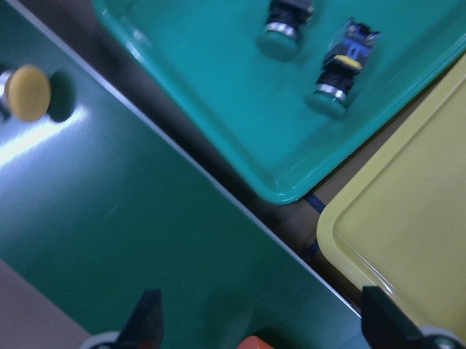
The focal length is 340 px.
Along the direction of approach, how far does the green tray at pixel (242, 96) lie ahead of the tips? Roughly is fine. 17 cm.
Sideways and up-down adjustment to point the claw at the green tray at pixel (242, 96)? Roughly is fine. Left by 1 cm and up by 11 cm.
